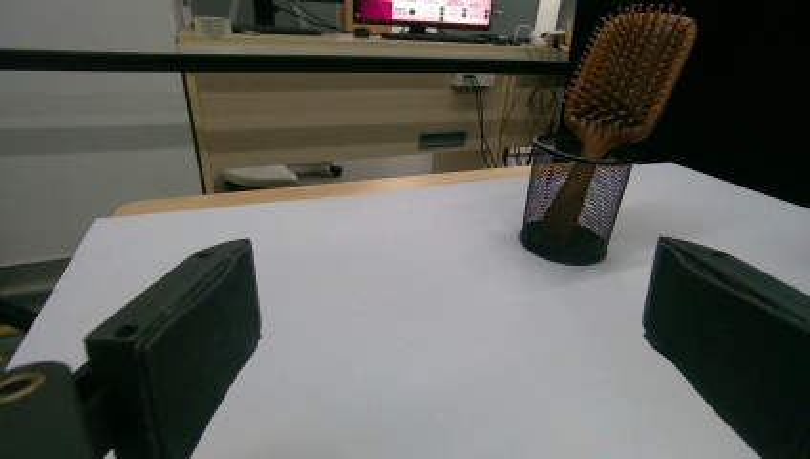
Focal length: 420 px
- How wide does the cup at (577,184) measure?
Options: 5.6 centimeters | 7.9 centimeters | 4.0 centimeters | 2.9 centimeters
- 7.9 centimeters
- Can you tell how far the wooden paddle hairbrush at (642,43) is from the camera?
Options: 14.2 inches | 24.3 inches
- 14.2 inches
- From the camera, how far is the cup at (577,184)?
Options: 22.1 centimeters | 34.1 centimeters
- 34.1 centimeters
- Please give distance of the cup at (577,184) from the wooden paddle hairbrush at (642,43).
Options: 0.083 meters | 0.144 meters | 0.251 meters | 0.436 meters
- 0.144 meters
